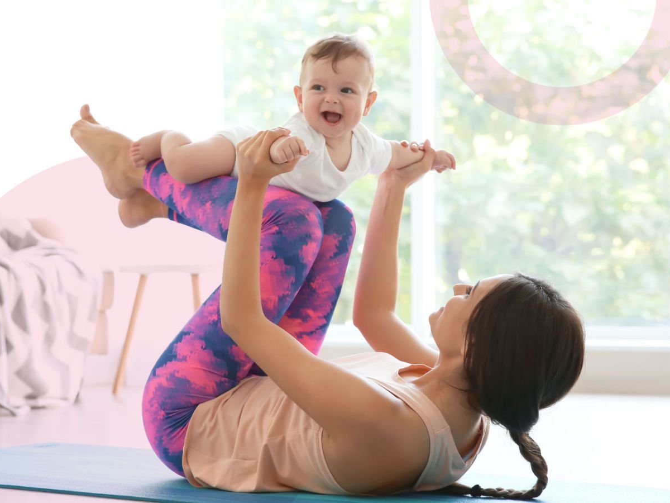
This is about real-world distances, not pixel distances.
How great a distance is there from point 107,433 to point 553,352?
148cm

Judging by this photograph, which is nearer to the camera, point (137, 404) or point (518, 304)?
point (518, 304)

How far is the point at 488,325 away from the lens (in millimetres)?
1230

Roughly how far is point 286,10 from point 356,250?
129cm

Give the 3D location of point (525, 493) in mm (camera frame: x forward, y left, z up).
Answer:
(1408, -311, -393)

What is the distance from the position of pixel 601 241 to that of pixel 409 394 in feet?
9.41

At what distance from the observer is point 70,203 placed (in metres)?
2.33

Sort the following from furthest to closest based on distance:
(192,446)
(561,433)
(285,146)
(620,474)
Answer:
(561,433) → (620,474) → (192,446) → (285,146)

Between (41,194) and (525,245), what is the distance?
2.39 m

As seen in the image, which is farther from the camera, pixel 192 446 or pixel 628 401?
pixel 628 401

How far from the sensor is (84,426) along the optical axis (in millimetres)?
2474

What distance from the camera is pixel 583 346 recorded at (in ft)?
4.11

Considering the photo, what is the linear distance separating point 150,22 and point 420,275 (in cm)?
168

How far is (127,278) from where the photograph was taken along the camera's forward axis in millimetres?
2632

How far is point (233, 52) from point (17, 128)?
1.31 m

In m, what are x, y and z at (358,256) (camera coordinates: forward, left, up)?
(4.32, -0.12, -0.02)

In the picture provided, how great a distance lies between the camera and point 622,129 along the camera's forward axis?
3.86m

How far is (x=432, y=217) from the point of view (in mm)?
4161

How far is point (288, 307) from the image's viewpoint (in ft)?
4.99

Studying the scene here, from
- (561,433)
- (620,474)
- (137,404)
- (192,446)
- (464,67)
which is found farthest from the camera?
(464,67)

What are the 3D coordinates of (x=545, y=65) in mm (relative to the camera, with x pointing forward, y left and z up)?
(3914, -954, 840)

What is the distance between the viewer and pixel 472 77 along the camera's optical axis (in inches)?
147

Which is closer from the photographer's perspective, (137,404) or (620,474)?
(620,474)
